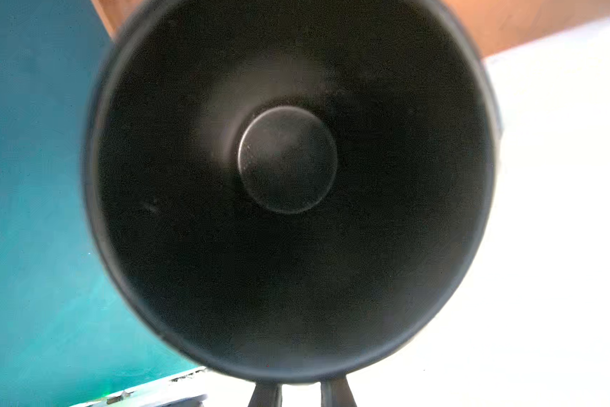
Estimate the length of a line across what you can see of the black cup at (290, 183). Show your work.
Physical size ≈ 10.3 cm
Endpoints: (84, 183), (493, 183)
Apparent size = 493 − 84 = 409 px
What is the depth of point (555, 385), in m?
0.230
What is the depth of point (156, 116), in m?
0.069
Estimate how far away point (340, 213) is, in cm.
11.3
